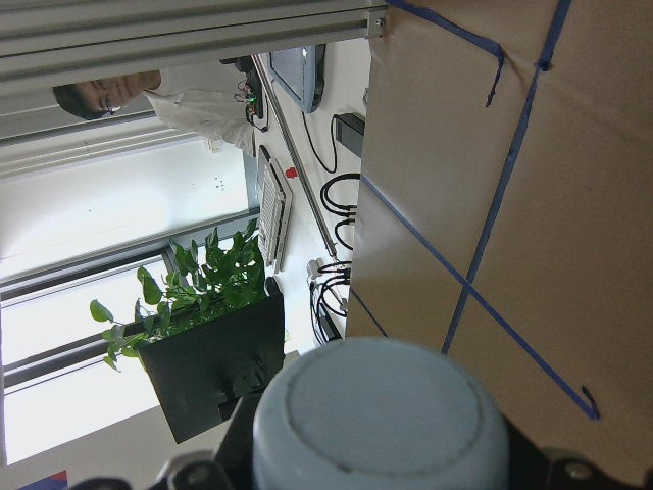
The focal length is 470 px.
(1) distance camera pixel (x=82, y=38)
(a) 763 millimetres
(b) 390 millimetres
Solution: b
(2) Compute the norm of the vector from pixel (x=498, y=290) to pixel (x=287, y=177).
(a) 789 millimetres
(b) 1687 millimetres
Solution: a
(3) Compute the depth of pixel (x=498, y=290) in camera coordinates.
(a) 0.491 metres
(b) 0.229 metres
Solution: a
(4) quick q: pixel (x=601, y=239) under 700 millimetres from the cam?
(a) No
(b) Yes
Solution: b
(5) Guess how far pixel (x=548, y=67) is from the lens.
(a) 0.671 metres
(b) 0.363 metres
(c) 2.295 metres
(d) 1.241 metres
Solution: b
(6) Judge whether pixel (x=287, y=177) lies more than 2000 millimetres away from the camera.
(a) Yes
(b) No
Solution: b
